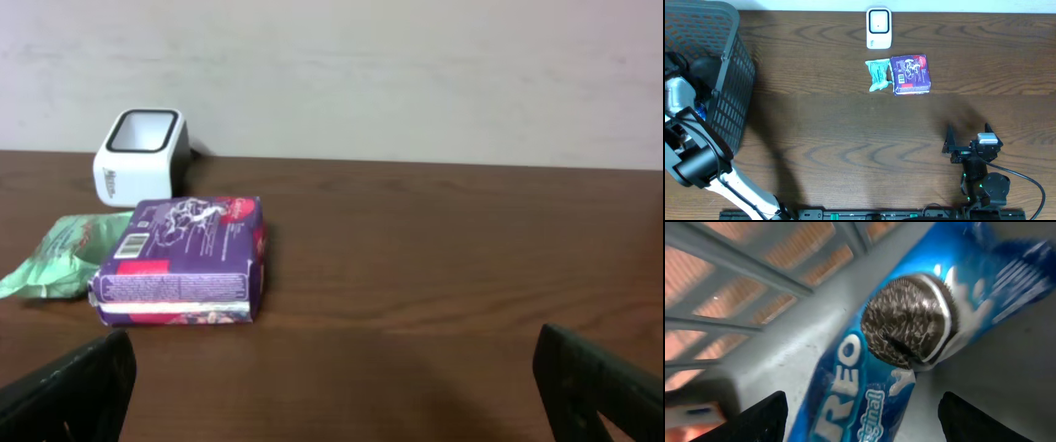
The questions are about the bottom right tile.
Question: What depth would a depth sensor at the camera report for the spot at (675, 321) in inches?
Answer: 3.0 inches

Question: how far away is the spot at (867, 269) from the spot at (762, 384)
Report lengths in inches.
Answer: 3.7 inches

Question: Please report the distance between the lens and the spot at (1040, 399). Report lengths in inches.
Answer: 3.6 inches

Question: How far away from the viewer does the spot at (762, 384) sit in inches?
Answer: 4.9 inches

Question: Depth to the spot at (792, 320), please. Report lengths in inches.
Answer: 4.6 inches

